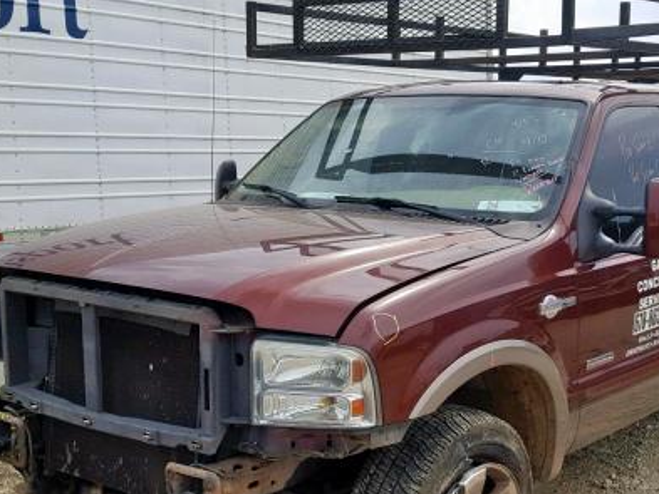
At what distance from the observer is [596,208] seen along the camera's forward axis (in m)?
4.02

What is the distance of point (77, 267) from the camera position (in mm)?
3518

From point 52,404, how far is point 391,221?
1.38 meters

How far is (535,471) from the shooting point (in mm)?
3993

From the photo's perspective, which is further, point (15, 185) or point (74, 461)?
point (15, 185)

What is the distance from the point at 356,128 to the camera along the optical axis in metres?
4.71

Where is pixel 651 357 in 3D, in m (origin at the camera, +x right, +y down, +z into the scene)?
(1.40, 0.48, 4.41)

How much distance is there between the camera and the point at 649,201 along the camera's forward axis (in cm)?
384

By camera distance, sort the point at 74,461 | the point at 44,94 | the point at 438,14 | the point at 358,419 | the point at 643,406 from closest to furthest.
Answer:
the point at 358,419, the point at 74,461, the point at 643,406, the point at 438,14, the point at 44,94

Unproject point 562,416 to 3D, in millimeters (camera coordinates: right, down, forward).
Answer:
(890, 647, 3892)

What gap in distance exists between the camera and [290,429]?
3.05m

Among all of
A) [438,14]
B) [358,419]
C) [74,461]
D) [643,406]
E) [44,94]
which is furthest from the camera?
[44,94]

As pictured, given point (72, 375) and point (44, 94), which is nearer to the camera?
point (72, 375)

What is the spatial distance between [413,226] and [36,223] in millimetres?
3273

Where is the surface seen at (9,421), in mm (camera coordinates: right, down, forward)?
(-1125, 615, 3688)

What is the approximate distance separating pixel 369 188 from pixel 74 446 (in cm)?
158

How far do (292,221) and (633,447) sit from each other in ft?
9.07

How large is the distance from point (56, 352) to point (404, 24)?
9.15 ft

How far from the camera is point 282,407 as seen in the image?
9.95 feet

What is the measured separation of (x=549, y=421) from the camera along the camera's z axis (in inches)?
153

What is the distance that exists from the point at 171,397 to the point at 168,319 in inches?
11.0

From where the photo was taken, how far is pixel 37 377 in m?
3.83

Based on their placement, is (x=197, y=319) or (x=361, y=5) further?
(x=361, y=5)
